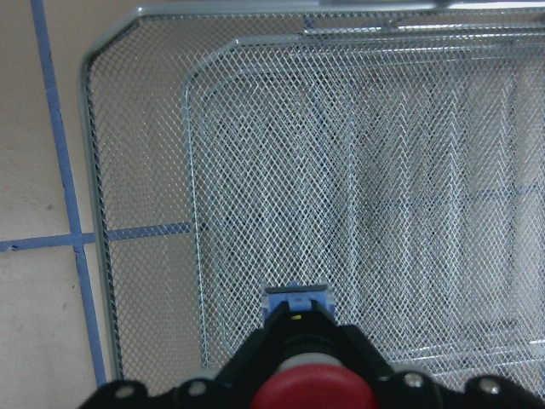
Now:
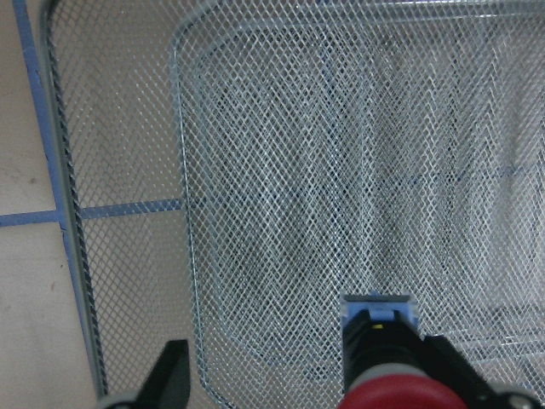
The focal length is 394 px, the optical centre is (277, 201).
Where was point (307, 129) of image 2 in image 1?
[300, 158]
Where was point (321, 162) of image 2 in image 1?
[312, 186]
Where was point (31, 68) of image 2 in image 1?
[53, 107]
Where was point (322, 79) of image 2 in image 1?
[311, 117]
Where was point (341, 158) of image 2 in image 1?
[329, 182]
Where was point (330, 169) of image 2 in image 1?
[320, 191]
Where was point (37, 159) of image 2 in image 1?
[55, 188]
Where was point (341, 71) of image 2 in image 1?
[327, 110]
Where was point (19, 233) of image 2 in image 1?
[34, 256]
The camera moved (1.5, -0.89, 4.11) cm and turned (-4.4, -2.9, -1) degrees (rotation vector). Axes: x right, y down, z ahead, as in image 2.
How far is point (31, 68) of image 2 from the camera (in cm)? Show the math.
Match in image 1: (53, 107)
Lens distortion: small
With the camera's turn undone = (53, 107) rotated by (4.4, 2.9, 1) degrees = (76, 74)
Shift in x = 76 - 31 = 45 px
Pixels from centre = 76 - 277 = -201 px
Depth = (focal length · move right - pixels from centre · move ahead) / shift = (394 · 1.5 - (-201) · 4.11) / 45 = (591 - (-826.11)) / 45 = 1417.11 / 45 = 31.5 cm
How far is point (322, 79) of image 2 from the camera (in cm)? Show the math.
Match in image 1: (311, 117)
Lens distortion: small
With the camera's turn undone = (311, 117) rotated by (4.4, 2.9, 1) degrees = (334, 85)
Shift in x = 334 - 322 = 12 px
Pixels from centre = 334 - 277 = 57 px
Depth = (focal length · move right - pixels from centre · move ahead) / shift = (394 · 1.5 - 57 · 4.11) / 12 = (591 - 234.27) / 12 = 356.73 / 12 = 29.7 cm
